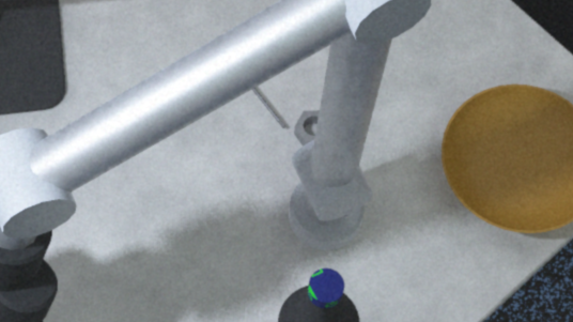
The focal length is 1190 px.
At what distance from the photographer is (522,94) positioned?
1368 mm

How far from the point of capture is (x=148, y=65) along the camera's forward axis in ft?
4.602

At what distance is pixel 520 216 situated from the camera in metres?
1.329

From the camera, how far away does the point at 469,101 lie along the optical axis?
1.353 m

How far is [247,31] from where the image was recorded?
89.9 centimetres

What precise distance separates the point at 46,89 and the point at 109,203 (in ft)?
0.523

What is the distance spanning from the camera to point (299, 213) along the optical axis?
1.296 metres

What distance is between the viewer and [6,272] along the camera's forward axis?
101.6cm

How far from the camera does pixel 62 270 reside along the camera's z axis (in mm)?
1298

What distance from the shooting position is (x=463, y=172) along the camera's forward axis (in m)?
1.347

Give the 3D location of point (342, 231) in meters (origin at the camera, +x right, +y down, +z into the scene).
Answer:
(0.061, 0.077, 1.289)

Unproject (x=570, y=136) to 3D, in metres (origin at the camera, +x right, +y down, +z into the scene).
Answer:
(0.323, -0.028, 1.362)

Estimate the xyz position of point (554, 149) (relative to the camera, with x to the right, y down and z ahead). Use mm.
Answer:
(307, -13, 1368)
